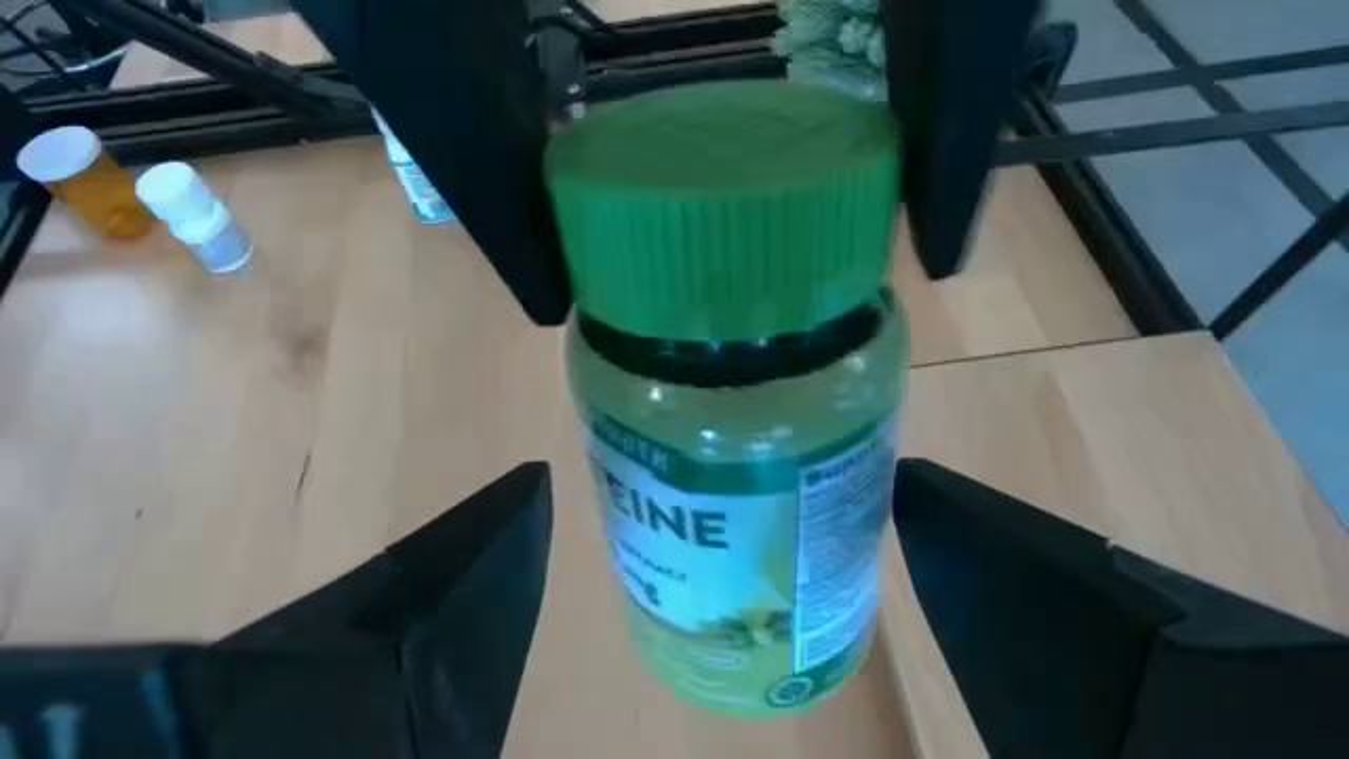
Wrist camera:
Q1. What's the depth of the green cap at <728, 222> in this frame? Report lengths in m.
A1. About 0.067 m.

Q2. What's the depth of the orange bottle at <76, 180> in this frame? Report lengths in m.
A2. About 0.433 m.

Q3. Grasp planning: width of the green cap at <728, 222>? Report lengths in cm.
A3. About 3.8 cm.

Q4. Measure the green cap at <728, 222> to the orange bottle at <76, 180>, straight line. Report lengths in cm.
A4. About 54.6 cm.

